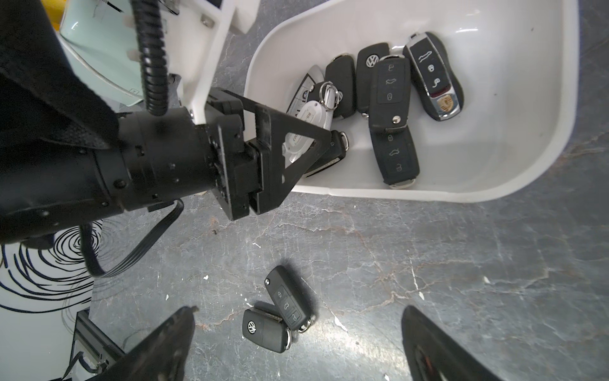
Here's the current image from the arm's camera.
> If we only count the gripper's forward direction, how far is the black VW-badged car key near 369,56 from the fingertips?
About 18.9 cm
> What direction, left or right, puts the gripper in line with the black VW-badged car key near 369,56?
Right
> What's the gripper-frame vertical offset between the gripper's line and the white rounded plastic storage box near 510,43?
10.9 cm up
> Along the gripper's forward direction, how far do the fingertips have left to the white rounded plastic storage box?
About 13.2 cm
> Exercise: find the lateral displacement from the fingertips to the white rounded plastic storage box.
16.2 cm to the right
> Give the up/down error between the gripper's forward axis and the black VW-badged car key near 369,56, measured in the wrist camera view.
10.4 cm up
